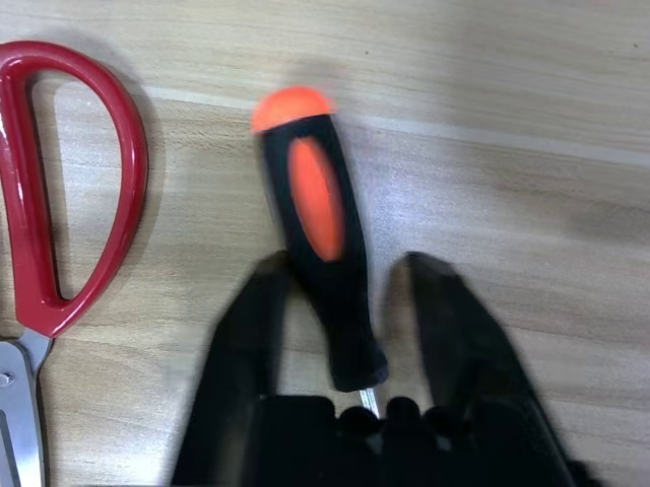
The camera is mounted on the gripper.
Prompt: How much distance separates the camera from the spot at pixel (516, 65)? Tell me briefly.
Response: Around 11.6 cm.

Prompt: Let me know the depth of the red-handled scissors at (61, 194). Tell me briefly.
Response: Estimated at 11.9 cm.

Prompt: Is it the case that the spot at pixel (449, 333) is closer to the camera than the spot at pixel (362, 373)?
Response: Yep.

